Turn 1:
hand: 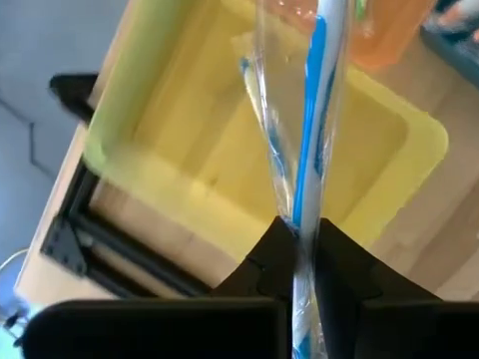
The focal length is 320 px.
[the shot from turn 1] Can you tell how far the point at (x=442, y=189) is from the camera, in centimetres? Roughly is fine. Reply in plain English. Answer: Roughly 29 cm.
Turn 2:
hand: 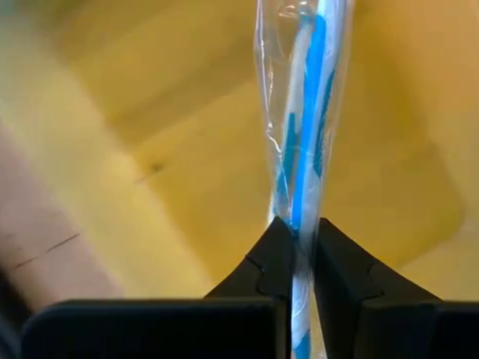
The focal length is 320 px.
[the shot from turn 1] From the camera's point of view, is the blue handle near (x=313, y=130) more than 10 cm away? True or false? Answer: False.
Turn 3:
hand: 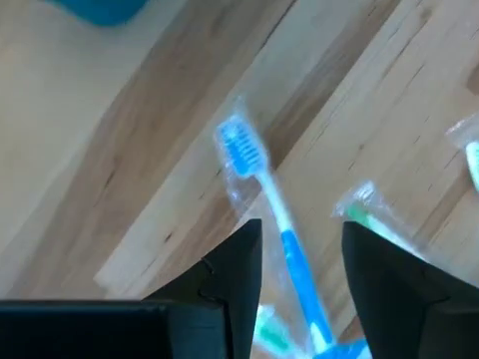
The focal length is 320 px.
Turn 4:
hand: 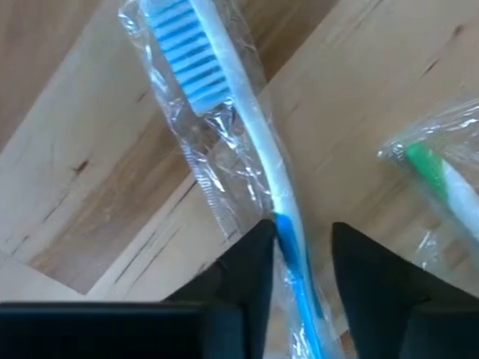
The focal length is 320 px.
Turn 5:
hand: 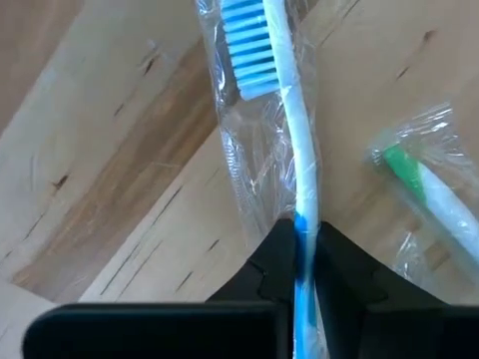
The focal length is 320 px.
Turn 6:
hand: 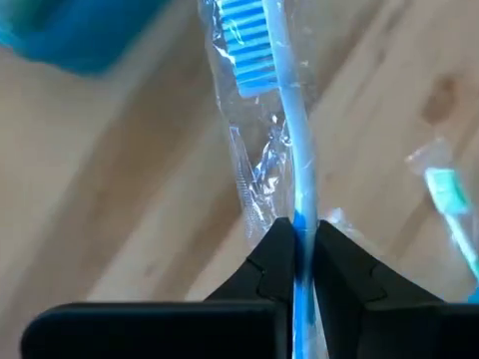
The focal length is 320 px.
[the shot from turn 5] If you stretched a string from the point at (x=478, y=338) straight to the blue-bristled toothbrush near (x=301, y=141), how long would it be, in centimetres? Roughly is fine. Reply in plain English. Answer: Just about 6 cm.
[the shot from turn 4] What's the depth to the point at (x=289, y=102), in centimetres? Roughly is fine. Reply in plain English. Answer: Maybe 9 cm.
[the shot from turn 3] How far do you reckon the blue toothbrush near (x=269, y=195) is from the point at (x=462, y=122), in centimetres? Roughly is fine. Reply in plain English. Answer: Looks like 12 cm.
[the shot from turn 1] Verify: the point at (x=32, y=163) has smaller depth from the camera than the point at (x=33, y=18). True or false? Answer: False.
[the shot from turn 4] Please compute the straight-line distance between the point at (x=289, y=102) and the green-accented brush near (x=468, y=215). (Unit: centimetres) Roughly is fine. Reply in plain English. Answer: Around 7 cm, point to point.
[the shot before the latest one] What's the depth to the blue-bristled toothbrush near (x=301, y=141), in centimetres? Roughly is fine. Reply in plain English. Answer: The camera is 9 cm from the blue-bristled toothbrush near (x=301, y=141).
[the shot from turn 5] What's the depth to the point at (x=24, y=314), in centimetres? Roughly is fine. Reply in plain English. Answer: It's 11 cm away.
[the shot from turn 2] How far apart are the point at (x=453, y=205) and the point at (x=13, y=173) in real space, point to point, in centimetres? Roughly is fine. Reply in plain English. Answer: That's roughly 27 cm.
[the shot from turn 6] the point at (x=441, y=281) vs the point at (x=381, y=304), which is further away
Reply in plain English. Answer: The point at (x=441, y=281) is the more distant one.
